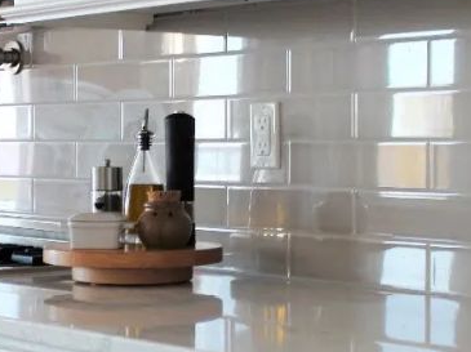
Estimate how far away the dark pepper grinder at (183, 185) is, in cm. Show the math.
Edge pixels: (187, 113), (187, 244)
Real size ≈ 23.0 cm
Apparent size = 244 − 113 = 131 px
Focal length ≈ 1270 px
Depth = focal length × real size ÷ apparent size = 1270 × 23.0 ÷ 131 = 223.0 cm
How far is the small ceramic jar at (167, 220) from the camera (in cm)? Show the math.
Edge pixels: (134, 226), (193, 227)
Real size ≈ 10.0 cm
Apparent size = √((193 − 134)² + (227 − 226)²) = 59 px
Depth = focal length × real size ÷ apparent size = 1270 × 10.0 ÷ 59 = 215.3 cm
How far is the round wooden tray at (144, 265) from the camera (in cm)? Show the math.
Edge pixels: (43, 260), (222, 259)
Real size ≈ 29.5 cm
Apparent size = √((222 − 43)² + (260 − 259)²) = 179 px
Depth = focal length × real size ÷ apparent size = 1270 × 29.5 ÷ 179 = 209.3 cm
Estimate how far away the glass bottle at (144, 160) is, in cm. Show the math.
Edge pixels: (149, 109), (128, 222)
Real size ≈ 20.3 cm
Apparent size = √((149 − 128)² + (222 − 109)²) = 115 px
Depth = focal length × real size ÷ apparent size = 1270 × 20.3 ÷ 115 = 224.2 cm
